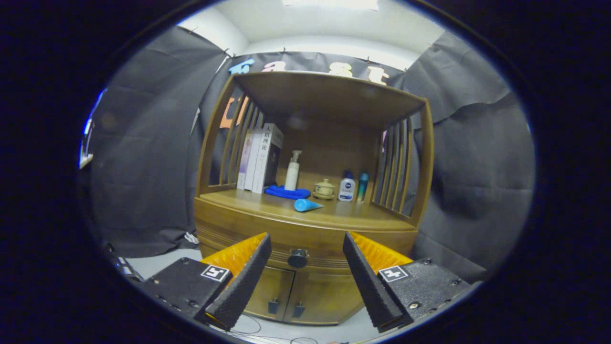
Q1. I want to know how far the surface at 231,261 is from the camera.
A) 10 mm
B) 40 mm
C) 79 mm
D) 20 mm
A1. C

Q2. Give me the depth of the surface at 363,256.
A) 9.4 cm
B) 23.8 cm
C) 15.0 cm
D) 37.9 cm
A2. A

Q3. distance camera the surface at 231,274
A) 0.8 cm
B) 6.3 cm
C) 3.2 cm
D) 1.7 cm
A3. B

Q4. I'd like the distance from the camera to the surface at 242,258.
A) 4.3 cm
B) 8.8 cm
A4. B

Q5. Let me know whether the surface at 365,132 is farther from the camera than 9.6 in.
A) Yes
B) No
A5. A

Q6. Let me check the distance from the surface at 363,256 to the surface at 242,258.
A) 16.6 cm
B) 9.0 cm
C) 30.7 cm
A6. B

